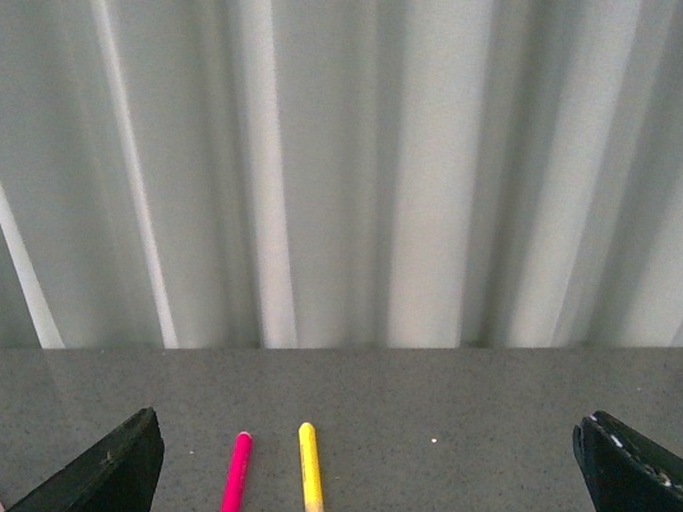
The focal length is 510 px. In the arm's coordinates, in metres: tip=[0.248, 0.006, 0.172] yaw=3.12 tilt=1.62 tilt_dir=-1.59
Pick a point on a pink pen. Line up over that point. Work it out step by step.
Pink pen: at (232, 490)
Spot straight below the gripper: below the image
Gap right in the image ≈ -0.091 m
Gap up in the image ≈ 0.239 m
Image right, in the arm's axes = (cos(yaw), sin(yaw)) = (cos(3.12), sin(3.12)) = (-1.000, 0.022)
Image up, in the arm's axes = (-sin(yaw), cos(yaw)) = (-0.022, -1.000)
Move = gap right × image right + gap up × image up = -0.091 × (-1.000, 0.022) + 0.239 × (-0.022, -1.000) = (0.086, -0.241) m
New position = tip + move = (0.248, 0.006) + (0.086, -0.241) = (0.334, -0.235) m
Length of the move = √(0.086² + (-0.241)²) = 0.256 m
Lined up before the move (within 0.02 m)? 0.256 ≥ 0.02, so no
